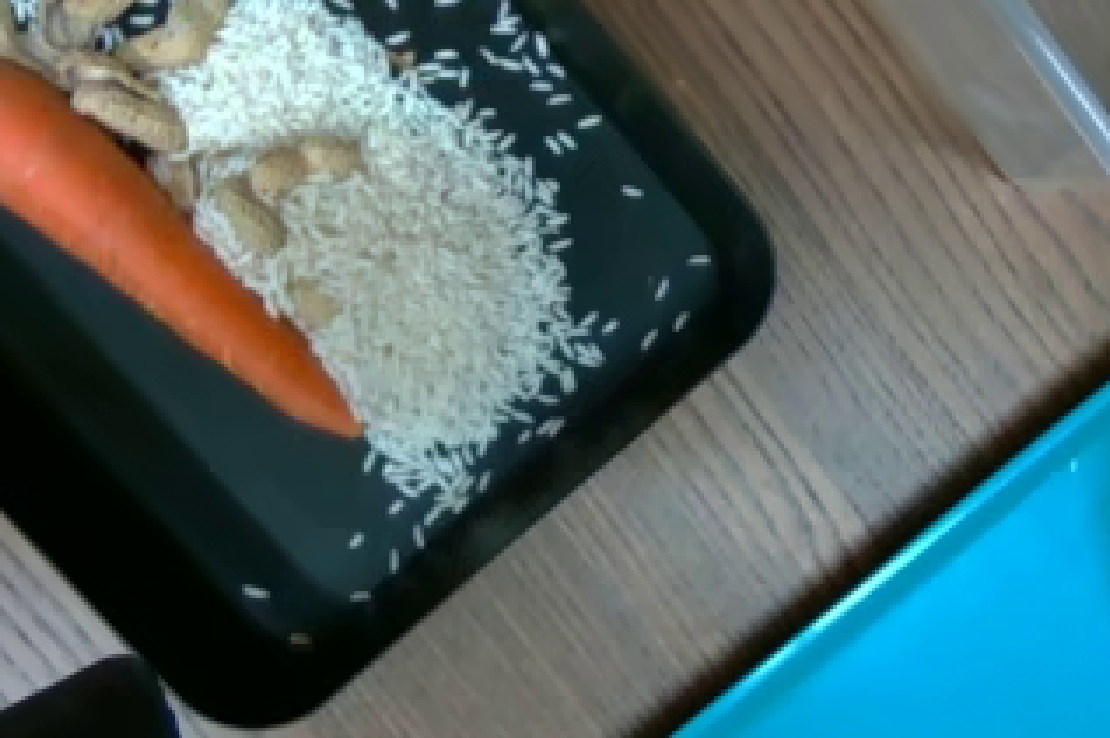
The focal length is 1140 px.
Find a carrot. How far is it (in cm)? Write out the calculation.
Location: (33, 155)
Edges: (116, 287), (181, 213)
Apparent size = √((181 - 116)² + (287 - 213)²) = 98 px
Real size ≈ 2.5 cm
Distance from the camera = focal length · real size / apparent size = 1140 · 2.5 / 98 = 29.1 cm
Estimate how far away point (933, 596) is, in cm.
33.3
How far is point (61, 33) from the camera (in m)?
0.293
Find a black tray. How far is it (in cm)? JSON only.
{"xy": [141, 508], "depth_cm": 30.9}
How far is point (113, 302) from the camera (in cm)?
30.5
